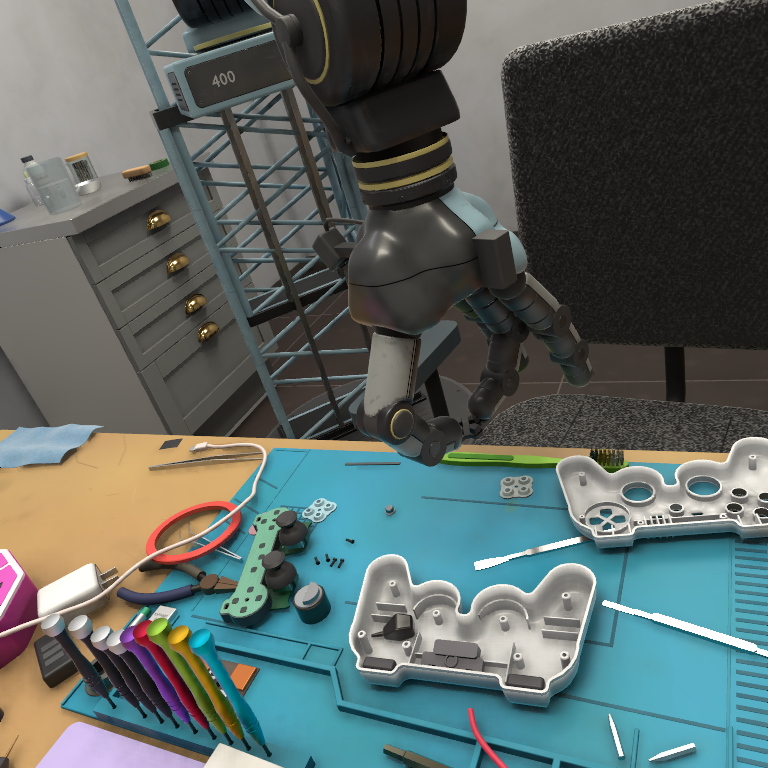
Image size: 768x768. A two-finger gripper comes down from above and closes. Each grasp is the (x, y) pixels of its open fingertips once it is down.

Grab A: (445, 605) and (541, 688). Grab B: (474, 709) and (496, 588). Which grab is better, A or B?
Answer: B

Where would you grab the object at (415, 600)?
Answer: [[442, 701], [469, 589]]

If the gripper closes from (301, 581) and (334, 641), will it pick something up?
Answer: No

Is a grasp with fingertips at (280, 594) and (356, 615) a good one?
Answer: No

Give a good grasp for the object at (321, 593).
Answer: [[285, 625], [343, 593]]

